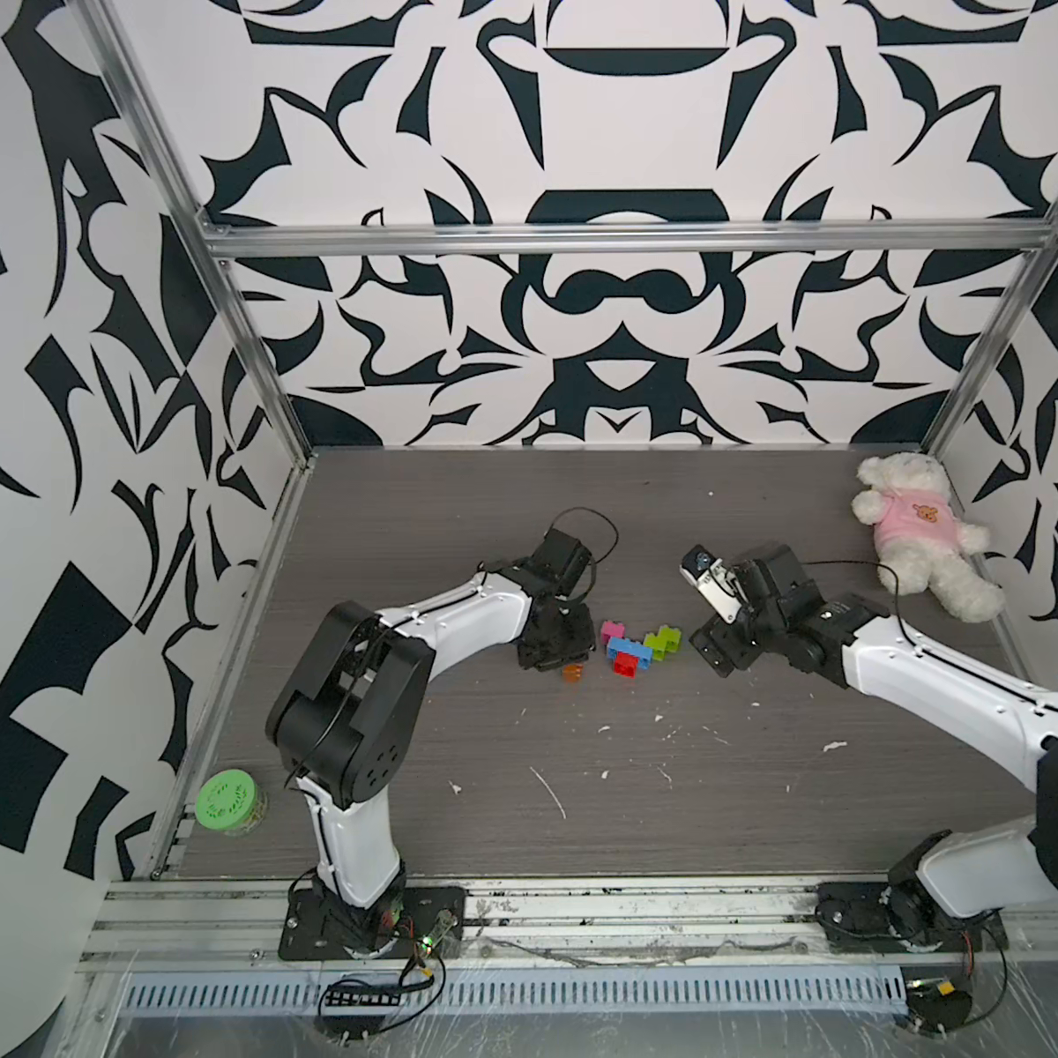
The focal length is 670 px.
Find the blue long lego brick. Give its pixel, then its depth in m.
(644, 654), 0.938 m
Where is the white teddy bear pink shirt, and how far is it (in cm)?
(904, 498), 104.3 cm
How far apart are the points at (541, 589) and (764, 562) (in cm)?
23.0
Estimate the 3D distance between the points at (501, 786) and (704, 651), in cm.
31.7
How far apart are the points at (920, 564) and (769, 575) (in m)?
0.37
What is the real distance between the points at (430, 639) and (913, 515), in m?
0.79
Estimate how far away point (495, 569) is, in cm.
69.3
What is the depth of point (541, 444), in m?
1.26
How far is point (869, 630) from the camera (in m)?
0.60
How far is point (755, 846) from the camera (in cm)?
81.0
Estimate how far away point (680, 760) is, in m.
0.88
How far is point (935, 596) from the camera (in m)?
0.99
